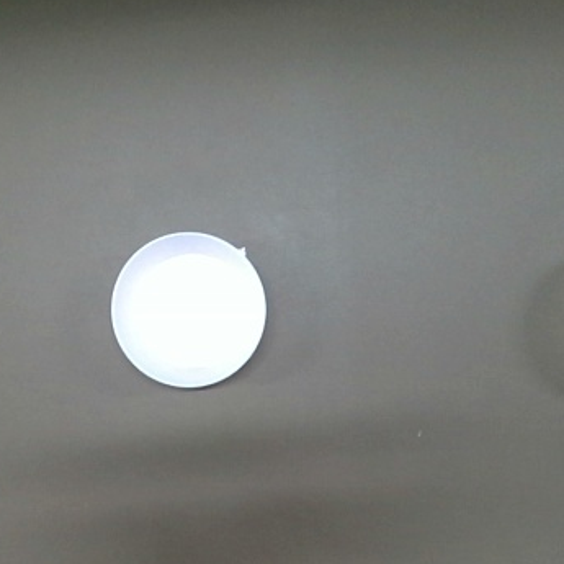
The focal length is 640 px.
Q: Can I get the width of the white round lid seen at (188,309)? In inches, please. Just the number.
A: 4.9
